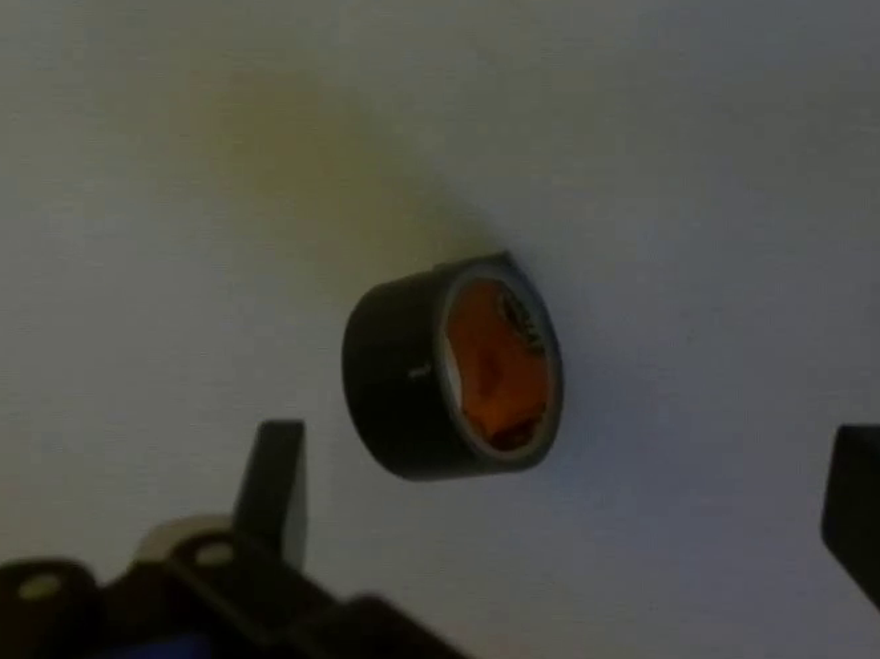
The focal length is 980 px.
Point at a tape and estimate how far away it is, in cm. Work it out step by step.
Position in the image: (439, 375)
Endpoints: (438, 268), (464, 477)
Apparent span = √((464 − 438)² + (477 − 268)²) = 211 px
Physical span ≈ 4.5 cm
Depth = focal length × physical span ÷ apparent span = 980 × 4.5 ÷ 211 = 20.9 cm
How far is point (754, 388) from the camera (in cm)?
20.6
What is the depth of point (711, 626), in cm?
23.5
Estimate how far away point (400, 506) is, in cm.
28.2
